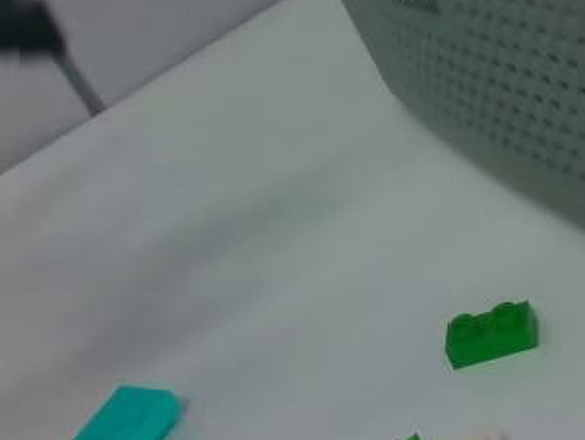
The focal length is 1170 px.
[INFO] nearer item, the surface at (x=196, y=373) vs the surface at (x=26, y=235): The surface at (x=196, y=373).
[INFO] the surface at (x=179, y=148) distance from viewpoint: 71.0 centimeters.
[INFO] Euclidean the surface at (x=442, y=320)–the surface at (x=192, y=59): 43.9 centimeters.
